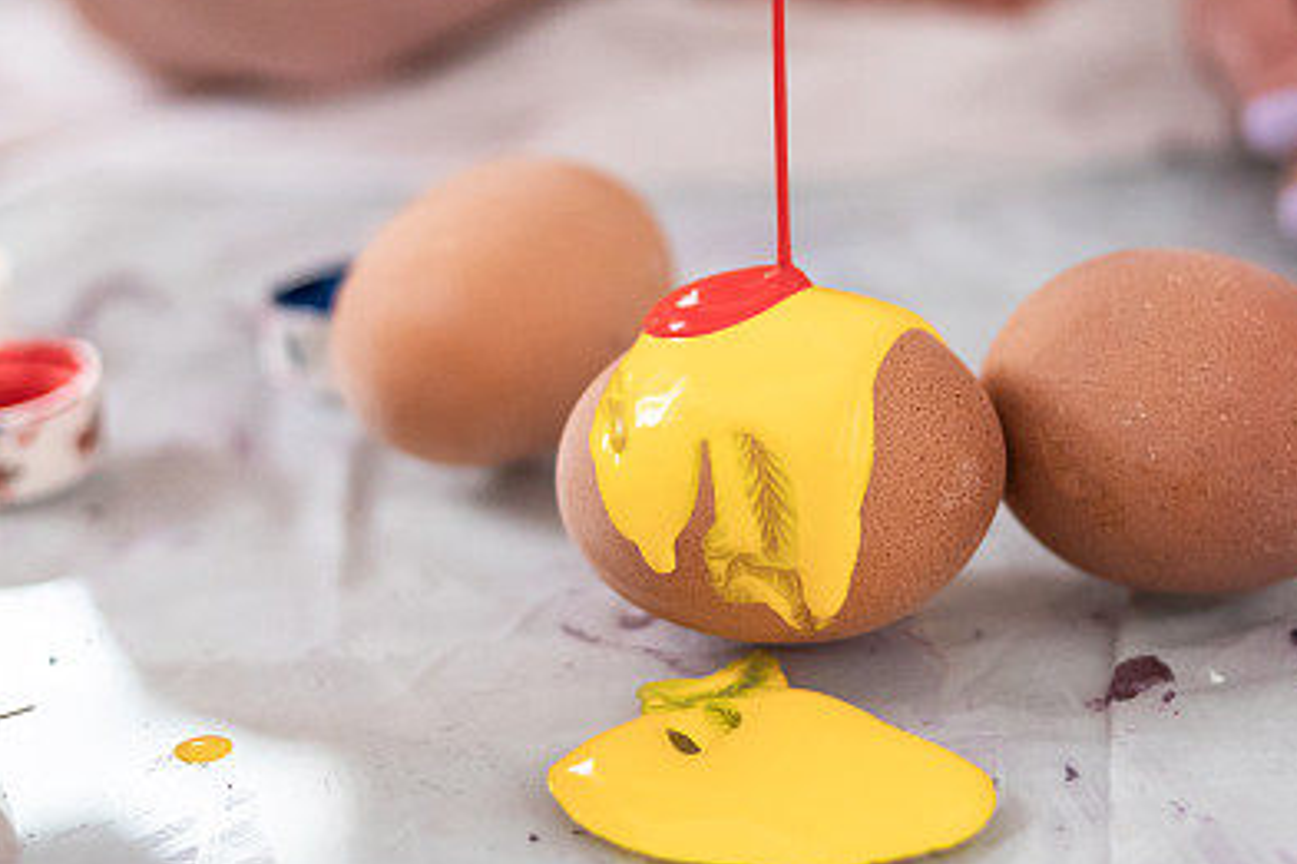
Operator: How wide must the gripper open to fit around the egg covered in yellow paint at (785, 471), in cm?
Robot: 4.2 cm
Operator: Please tell me the depth of the brown egg at (894, 508) as seen from the camera. (in cm)
Robot: 40.3 cm
Operator: Let me know the depth of the egg covered in yellow paint at (785, 471). (in cm)
Robot: 40.2 cm
Operator: Figure out the length of the brown egg at (894, 508). (in cm)
Robot: 5.3 cm
